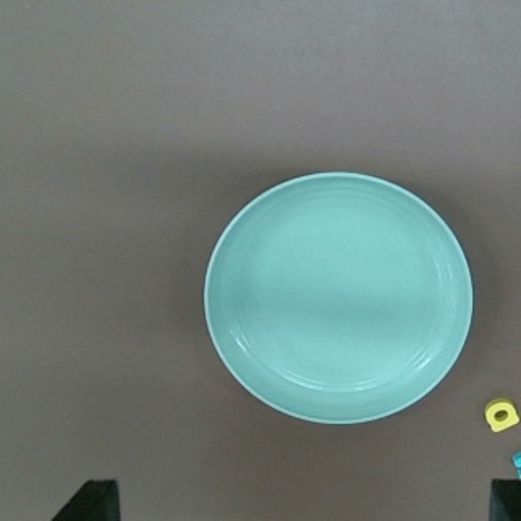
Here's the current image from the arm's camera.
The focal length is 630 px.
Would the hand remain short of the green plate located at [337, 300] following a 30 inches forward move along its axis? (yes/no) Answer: no
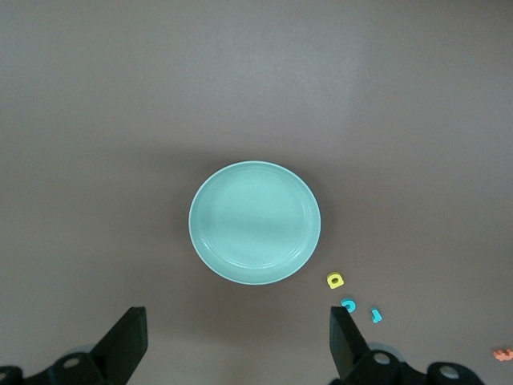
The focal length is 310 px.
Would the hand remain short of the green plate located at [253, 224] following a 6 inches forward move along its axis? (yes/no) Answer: yes
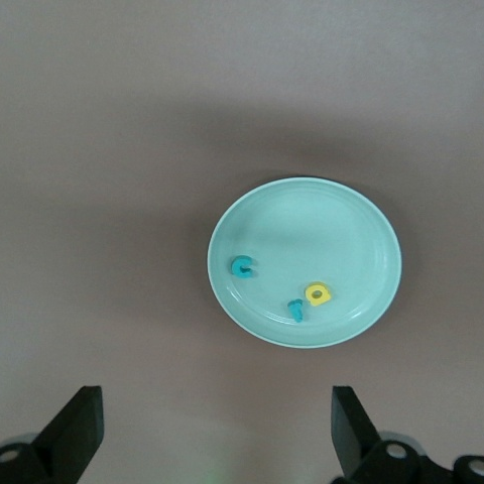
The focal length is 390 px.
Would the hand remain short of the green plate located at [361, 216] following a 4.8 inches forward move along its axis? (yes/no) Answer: yes
